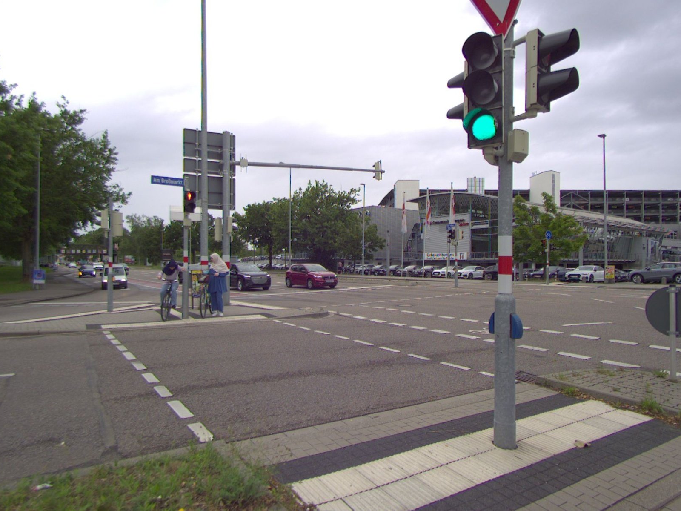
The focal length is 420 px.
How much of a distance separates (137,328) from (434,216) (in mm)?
60066

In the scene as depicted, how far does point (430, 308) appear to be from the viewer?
12622mm

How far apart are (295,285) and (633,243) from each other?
6163 centimetres

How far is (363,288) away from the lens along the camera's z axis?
21.3 m

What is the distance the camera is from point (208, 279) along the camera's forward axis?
1116 centimetres

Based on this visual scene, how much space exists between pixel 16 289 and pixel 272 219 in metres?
36.8

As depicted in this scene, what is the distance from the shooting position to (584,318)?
10577 millimetres

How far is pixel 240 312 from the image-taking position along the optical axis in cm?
1100

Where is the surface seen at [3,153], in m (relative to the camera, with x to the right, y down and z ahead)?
(-15.63, -4.53, 18.93)

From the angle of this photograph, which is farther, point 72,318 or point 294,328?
point 72,318

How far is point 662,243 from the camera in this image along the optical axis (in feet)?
261

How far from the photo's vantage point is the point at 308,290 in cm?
2068

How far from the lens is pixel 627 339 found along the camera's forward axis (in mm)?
8045

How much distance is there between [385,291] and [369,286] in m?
3.55

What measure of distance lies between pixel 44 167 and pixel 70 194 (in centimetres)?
329

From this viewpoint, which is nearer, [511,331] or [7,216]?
[511,331]

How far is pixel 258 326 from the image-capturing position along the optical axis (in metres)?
8.84

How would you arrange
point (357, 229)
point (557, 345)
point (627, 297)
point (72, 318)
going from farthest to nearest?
point (357, 229), point (627, 297), point (72, 318), point (557, 345)

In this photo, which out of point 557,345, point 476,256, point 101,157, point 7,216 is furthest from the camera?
point 476,256

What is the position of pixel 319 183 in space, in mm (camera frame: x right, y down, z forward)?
(-2942, -9767, 59006)

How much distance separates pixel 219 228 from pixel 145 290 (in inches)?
402

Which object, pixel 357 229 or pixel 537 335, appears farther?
pixel 357 229

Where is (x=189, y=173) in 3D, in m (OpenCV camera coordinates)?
(-5.60, -2.89, 15.35)
